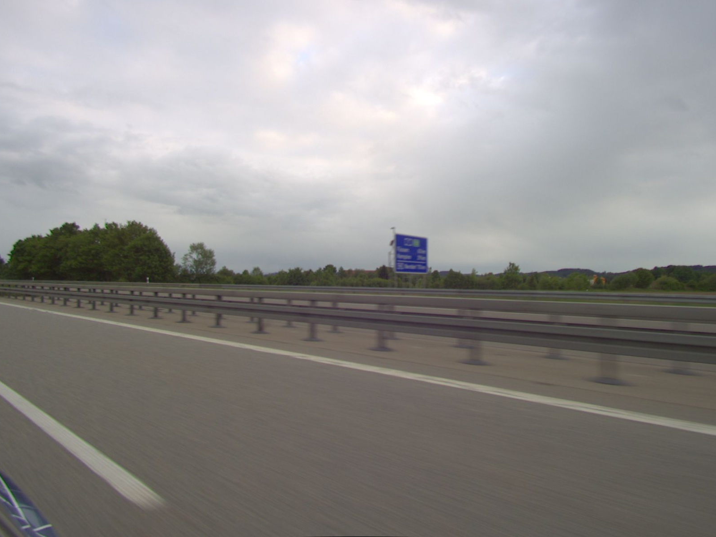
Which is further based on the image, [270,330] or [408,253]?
[408,253]

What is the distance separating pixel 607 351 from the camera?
19.1 ft

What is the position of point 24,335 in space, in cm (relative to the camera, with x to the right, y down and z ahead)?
(-850, 165, 1142)

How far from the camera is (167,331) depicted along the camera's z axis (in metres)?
11.9

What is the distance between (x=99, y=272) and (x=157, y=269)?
20.3 meters

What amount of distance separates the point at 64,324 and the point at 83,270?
7460 centimetres

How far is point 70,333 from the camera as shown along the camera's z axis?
38.5ft

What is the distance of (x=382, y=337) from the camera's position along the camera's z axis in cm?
1219

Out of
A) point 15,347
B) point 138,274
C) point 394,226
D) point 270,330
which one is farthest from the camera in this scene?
point 138,274

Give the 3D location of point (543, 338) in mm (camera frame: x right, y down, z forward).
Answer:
(2671, 977, 6398)

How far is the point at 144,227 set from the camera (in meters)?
71.9

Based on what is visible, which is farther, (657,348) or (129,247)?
(129,247)

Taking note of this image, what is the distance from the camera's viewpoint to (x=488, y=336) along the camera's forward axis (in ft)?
22.7

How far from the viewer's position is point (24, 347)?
9.64 meters

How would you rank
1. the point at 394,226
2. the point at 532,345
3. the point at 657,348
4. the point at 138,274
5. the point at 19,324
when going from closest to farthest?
the point at 657,348 → the point at 532,345 → the point at 19,324 → the point at 394,226 → the point at 138,274

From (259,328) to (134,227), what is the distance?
2586 inches

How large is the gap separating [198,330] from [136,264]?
59899mm

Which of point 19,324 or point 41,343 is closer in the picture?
point 41,343

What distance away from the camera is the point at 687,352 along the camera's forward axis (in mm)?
5271

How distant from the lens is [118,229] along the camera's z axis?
71117 millimetres

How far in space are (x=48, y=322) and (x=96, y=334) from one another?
15.5ft

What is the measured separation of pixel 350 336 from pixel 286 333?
5.76 feet

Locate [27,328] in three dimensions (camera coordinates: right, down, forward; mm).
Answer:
(-9610, 1692, 13047)
